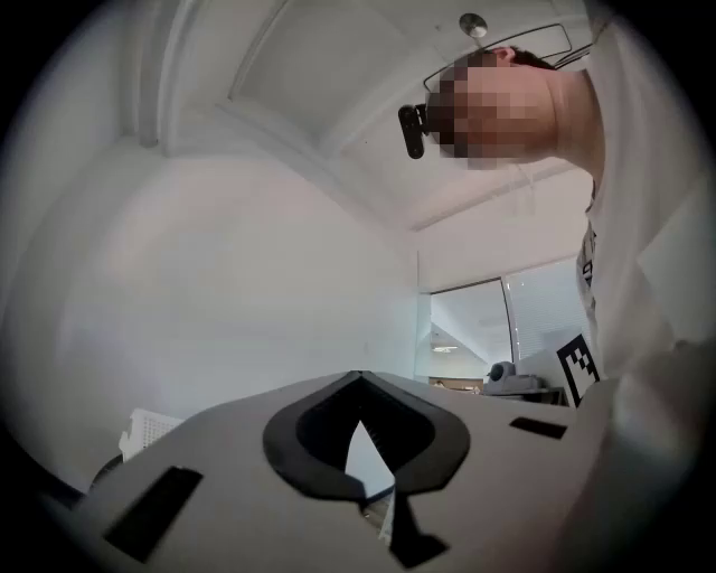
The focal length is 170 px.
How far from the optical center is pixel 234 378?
63.9 centimetres

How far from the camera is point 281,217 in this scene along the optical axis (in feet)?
3.302

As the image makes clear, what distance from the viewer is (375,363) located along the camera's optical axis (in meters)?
1.258

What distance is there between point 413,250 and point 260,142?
2059mm

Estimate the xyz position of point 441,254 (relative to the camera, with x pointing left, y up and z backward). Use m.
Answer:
(-1.144, 0.441, -2.157)

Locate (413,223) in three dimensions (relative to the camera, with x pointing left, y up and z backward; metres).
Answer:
(-0.860, 0.987, -2.460)

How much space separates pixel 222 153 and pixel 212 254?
756 mm

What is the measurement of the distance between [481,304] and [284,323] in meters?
2.237

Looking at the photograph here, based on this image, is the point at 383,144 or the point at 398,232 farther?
the point at 398,232

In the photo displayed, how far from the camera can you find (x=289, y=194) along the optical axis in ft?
3.565

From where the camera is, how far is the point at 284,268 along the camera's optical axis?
958 mm

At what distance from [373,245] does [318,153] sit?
1.162 meters

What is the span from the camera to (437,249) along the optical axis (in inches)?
87.44

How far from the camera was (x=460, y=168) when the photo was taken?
1.581 metres

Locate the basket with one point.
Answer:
(144, 431)

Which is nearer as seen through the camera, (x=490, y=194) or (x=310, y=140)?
(x=310, y=140)

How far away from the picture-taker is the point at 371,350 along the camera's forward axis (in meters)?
1.267

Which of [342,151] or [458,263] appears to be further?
[458,263]
